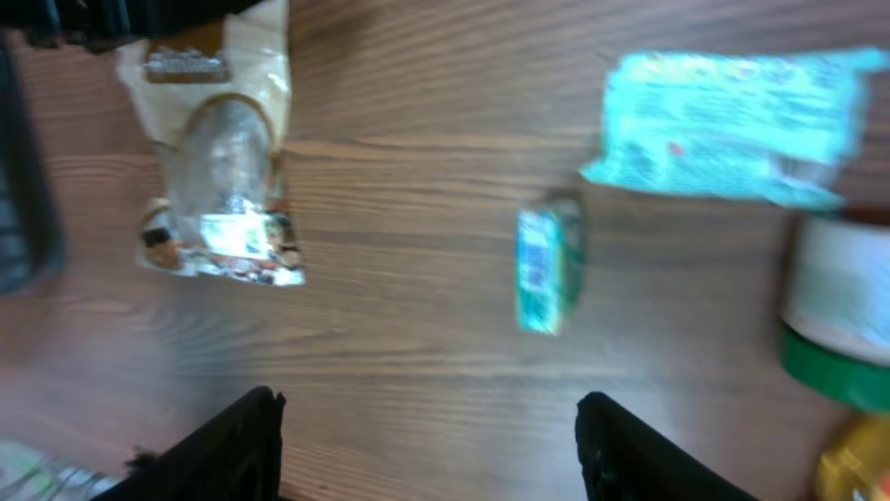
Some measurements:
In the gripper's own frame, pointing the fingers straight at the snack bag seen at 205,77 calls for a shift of 0.19 m left and 0.05 m up.
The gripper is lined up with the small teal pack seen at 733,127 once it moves 0.15 m right and 0.03 m up.
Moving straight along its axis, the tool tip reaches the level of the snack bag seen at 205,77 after 0.30 m.
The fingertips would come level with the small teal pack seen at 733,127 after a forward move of 0.17 m.
